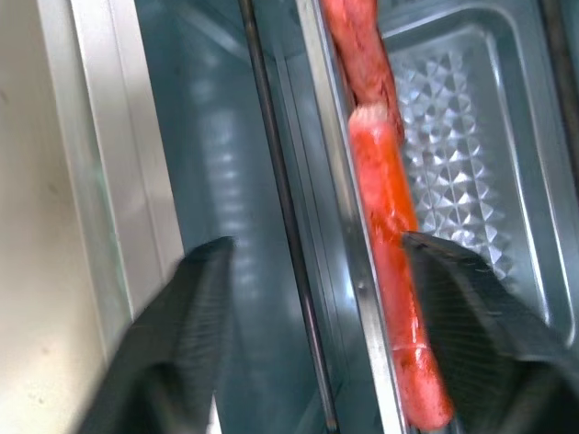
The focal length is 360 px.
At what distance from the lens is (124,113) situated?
0.339 feet

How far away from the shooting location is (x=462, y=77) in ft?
0.78

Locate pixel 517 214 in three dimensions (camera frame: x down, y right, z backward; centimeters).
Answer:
(-0.2, 14.8, -23.4)

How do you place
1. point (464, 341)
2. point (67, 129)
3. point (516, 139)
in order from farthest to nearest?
point (516, 139)
point (67, 129)
point (464, 341)

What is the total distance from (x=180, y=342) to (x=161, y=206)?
2.15 inches

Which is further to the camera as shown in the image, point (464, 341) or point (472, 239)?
point (472, 239)

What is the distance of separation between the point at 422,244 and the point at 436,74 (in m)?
0.19

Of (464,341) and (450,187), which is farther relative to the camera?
(450,187)

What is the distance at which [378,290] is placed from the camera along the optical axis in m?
0.10

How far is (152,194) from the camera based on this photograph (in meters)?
0.10

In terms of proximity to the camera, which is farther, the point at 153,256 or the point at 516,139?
the point at 516,139

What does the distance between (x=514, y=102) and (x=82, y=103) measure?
240mm

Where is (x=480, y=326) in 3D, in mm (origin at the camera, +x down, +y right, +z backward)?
(19, 33, -63)

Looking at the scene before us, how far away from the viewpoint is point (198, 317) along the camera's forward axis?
67 millimetres

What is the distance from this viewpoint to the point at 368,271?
0.10 meters

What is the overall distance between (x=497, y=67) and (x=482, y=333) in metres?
0.23

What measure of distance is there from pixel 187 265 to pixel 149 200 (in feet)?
0.10

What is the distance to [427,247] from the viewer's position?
87mm

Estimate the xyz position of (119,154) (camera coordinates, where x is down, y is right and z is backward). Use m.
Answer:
(-0.017, -0.046, -0.098)

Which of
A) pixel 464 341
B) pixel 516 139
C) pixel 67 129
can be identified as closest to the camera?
pixel 464 341

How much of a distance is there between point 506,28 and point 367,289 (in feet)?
0.70

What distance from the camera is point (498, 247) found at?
0.785 ft

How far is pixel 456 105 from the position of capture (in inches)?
9.41
